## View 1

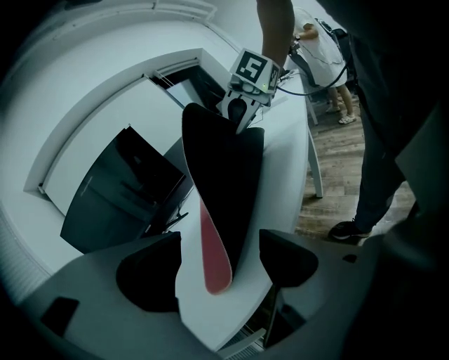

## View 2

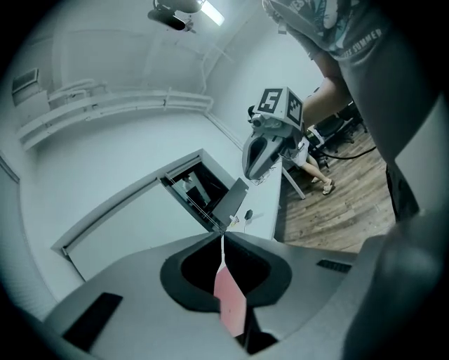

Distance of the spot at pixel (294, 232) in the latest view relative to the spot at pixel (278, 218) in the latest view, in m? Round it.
Approximately 0.47 m.
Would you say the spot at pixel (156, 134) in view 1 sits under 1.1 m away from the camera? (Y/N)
Y.
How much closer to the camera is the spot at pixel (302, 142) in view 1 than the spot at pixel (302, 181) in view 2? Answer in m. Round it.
1.55 m.
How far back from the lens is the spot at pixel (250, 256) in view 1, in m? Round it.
Approximately 0.16 m.
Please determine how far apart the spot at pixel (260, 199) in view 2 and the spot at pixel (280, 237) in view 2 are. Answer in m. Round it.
Approximately 0.78 m.
